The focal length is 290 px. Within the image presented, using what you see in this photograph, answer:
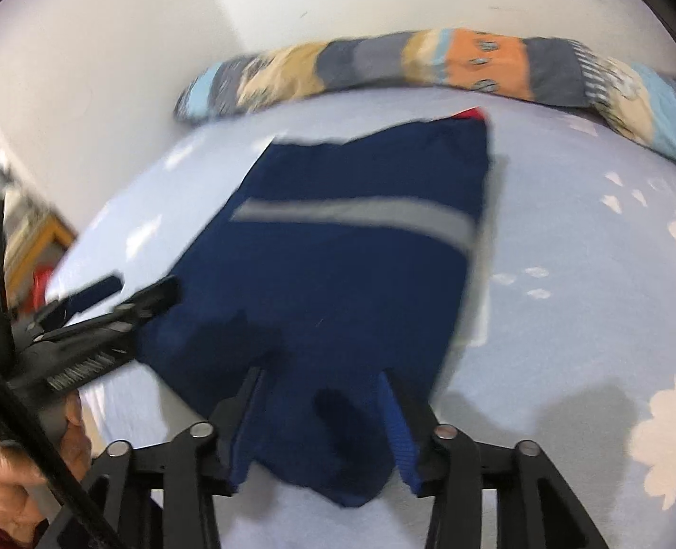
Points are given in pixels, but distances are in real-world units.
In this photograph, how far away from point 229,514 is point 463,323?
0.213 m

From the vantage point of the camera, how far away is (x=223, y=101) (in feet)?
2.381

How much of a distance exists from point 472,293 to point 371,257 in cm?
8.4

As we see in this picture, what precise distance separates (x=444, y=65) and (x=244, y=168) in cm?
43.9

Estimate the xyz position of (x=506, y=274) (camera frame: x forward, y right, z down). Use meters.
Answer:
(0.203, 0.131, -0.002)

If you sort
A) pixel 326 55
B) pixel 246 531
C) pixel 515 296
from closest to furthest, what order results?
pixel 246 531 < pixel 515 296 < pixel 326 55

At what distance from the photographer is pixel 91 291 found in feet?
0.569

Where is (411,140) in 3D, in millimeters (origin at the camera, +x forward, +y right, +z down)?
(254, 71, -128)

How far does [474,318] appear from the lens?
18.8 centimetres

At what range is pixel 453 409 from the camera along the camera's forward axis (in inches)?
6.05

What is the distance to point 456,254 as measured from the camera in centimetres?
17.5

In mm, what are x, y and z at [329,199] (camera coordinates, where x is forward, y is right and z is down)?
(232, -7, -61)

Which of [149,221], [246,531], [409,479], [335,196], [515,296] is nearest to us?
[409,479]

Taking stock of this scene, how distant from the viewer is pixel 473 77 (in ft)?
1.419

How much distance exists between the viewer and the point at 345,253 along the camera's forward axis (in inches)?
7.59

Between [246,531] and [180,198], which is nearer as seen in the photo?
[246,531]

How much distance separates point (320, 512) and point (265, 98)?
85.7cm

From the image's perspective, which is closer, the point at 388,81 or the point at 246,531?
the point at 246,531

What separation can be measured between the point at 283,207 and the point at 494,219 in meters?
0.192

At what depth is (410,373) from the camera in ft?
0.486

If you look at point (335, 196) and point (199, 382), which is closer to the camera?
point (199, 382)

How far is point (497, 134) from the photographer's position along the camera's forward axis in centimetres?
34.7

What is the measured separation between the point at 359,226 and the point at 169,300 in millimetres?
133
